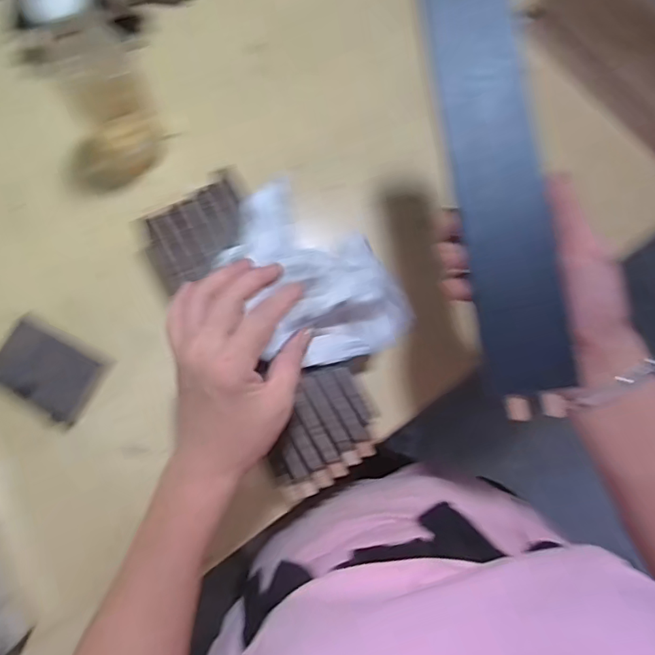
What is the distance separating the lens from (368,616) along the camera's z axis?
29.5cm

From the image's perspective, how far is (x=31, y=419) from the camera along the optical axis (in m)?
0.46

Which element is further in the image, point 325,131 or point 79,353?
point 325,131

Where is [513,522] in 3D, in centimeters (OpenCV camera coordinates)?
(14.1, 15.1, 41.3)

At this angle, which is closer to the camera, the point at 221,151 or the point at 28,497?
the point at 28,497

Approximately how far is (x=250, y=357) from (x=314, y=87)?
39.5 centimetres

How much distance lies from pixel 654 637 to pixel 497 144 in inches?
10.38

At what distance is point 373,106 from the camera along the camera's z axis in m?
0.54

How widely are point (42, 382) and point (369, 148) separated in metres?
0.42

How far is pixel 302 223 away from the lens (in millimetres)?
521

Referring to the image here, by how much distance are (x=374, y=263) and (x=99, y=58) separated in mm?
313

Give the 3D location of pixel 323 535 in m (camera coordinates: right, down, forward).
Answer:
(-0.007, 0.166, 0.407)

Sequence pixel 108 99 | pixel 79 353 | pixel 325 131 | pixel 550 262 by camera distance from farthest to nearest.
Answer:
pixel 325 131 → pixel 79 353 → pixel 108 99 → pixel 550 262

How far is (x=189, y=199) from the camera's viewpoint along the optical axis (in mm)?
480

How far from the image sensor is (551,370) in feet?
1.07

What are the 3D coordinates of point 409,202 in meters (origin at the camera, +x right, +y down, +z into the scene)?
(0.079, -0.129, 0.513)

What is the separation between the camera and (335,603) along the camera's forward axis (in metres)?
0.31

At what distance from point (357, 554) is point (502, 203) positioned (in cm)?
26.4

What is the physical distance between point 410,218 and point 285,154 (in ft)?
0.52

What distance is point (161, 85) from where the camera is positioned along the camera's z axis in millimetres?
552

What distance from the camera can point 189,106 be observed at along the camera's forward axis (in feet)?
1.82

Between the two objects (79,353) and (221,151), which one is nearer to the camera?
(79,353)

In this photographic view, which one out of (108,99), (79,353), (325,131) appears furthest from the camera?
(325,131)
